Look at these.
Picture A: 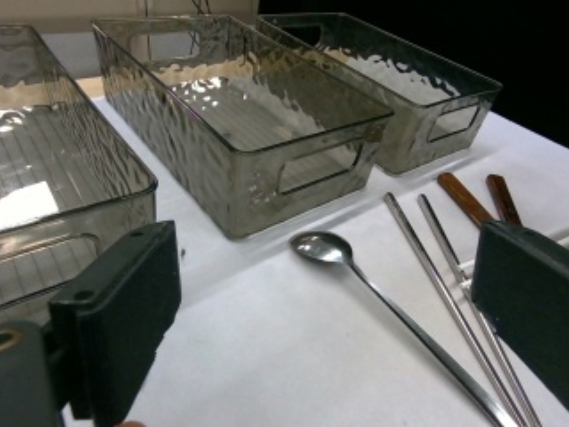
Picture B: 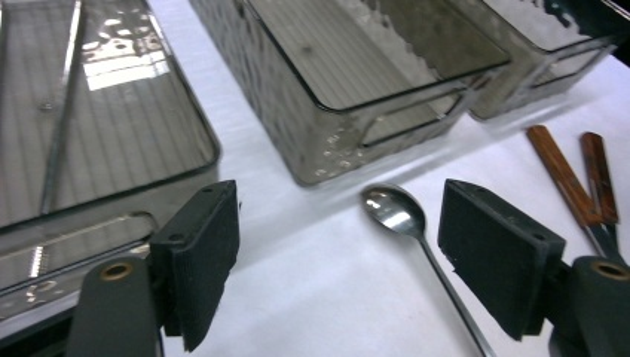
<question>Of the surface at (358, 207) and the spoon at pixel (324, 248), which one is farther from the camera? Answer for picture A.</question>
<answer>The surface at (358, 207).</answer>
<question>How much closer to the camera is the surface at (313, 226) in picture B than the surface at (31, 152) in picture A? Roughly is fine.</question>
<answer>0.12 m.</answer>
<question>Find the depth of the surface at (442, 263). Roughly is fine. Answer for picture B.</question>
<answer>0.21 m.</answer>
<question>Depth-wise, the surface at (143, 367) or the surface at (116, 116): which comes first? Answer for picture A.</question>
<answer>The surface at (143, 367).</answer>
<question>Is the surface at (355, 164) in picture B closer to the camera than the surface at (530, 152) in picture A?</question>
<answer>Yes.</answer>
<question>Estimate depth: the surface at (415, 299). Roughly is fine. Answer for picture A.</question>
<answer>0.26 m.</answer>
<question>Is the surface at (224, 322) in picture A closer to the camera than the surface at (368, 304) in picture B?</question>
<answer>No.</answer>
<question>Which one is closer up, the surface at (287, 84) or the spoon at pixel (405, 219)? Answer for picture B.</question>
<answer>The surface at (287, 84).</answer>
